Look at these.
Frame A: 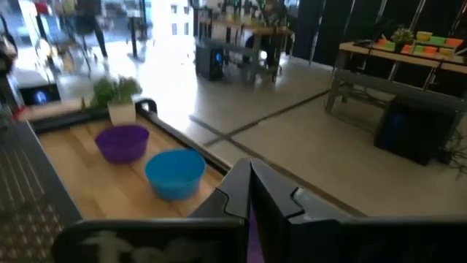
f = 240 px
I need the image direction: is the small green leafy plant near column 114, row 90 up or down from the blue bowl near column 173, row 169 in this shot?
up
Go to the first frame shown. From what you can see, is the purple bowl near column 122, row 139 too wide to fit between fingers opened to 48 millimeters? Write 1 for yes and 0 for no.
1
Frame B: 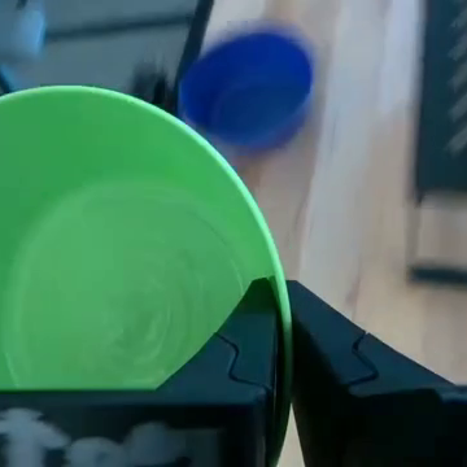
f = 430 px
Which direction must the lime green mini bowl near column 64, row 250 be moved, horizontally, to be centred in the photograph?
right
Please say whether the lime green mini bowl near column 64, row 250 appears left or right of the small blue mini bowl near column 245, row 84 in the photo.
left
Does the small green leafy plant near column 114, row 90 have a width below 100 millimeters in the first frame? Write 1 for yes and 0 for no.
1
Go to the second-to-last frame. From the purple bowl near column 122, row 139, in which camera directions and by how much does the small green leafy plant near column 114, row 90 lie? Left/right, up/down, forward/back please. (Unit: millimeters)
left by 23 millimeters / up by 122 millimeters / forward by 6 millimeters
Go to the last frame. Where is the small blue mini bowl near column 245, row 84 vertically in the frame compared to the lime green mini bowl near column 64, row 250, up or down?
up
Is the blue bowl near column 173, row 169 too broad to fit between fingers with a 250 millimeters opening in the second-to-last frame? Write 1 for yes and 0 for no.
0
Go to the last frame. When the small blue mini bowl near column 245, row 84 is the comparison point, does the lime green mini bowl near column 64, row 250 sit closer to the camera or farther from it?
closer
